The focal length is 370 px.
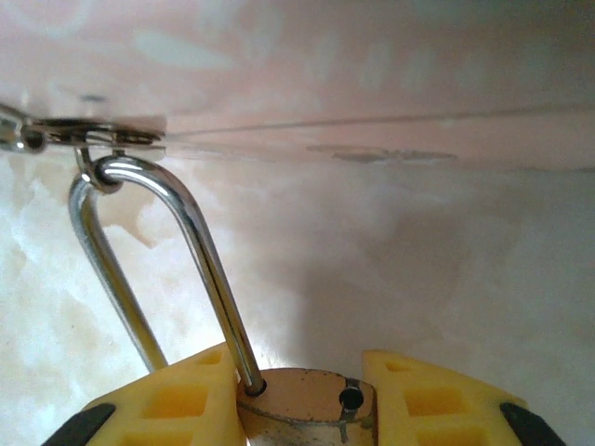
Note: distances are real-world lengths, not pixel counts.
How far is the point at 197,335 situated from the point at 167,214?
4.1 centimetres

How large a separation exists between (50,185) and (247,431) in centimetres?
12.4

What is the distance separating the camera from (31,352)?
5.82 inches

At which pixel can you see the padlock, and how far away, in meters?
[305, 401], 0.072 meters

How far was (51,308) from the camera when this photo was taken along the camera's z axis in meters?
0.14

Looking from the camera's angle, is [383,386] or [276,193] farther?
[276,193]

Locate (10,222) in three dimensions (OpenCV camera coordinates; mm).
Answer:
(-119, -2, 150)

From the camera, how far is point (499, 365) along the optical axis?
89mm

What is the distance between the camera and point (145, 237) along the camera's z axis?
0.12m

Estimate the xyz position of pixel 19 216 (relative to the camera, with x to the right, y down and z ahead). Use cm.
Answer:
(-11.4, -0.4, 14.8)

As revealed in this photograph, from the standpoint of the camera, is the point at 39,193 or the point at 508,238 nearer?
the point at 508,238

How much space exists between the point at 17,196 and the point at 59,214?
2.5cm

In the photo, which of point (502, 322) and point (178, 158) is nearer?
point (502, 322)

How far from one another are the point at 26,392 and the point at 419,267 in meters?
0.16

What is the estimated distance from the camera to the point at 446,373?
74mm

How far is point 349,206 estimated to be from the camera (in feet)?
0.33

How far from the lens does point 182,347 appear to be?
0.12 m

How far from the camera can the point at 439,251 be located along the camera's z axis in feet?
0.30
